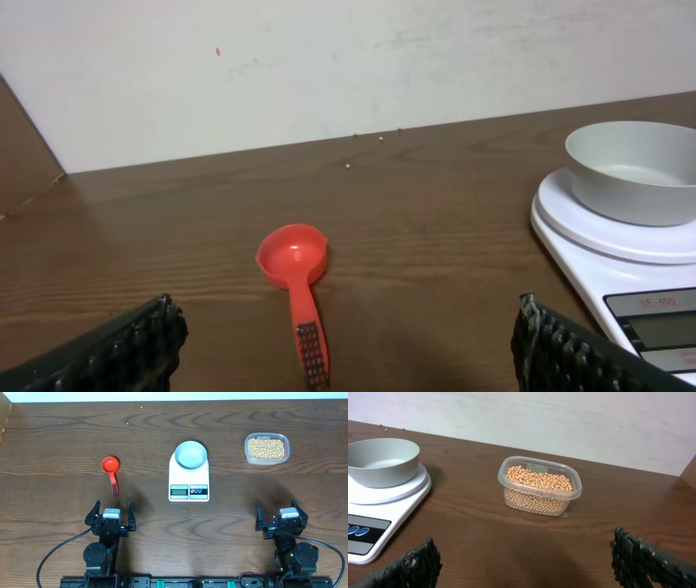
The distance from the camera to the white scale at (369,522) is 258mm.
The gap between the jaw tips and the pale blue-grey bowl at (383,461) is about 383mm.
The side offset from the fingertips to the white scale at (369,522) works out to 223mm to the left.
